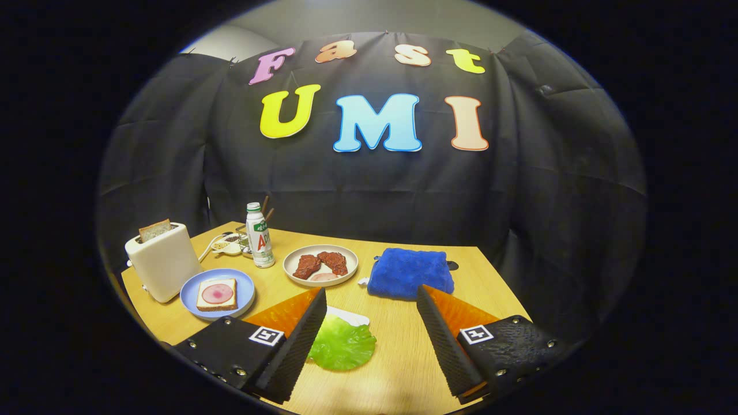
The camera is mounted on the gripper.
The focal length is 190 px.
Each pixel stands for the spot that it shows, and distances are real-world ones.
**If I drew a straight line from pixel (x=367, y=127) to pixel (x=259, y=109), how long would it be?**
60.4 cm.

**what depth is pixel (x=313, y=123) at**
64.4 cm.

**For this image, determine the depth of pixel (x=367, y=127).**
60.5 cm.

**Give the depth of pixel (x=368, y=177) relative to the camera.**
68.0 cm.

**How far back from the lens is pixel (x=295, y=189)?**
75.2 cm.

**dist pixel (x=313, y=123) to pixel (x=368, y=177)?**
34.5 cm.

**Pixel (x=259, y=109) — depth?**
65.8 cm.

**How far back from the lens is pixel (x=366, y=194)?**
70.3 cm.

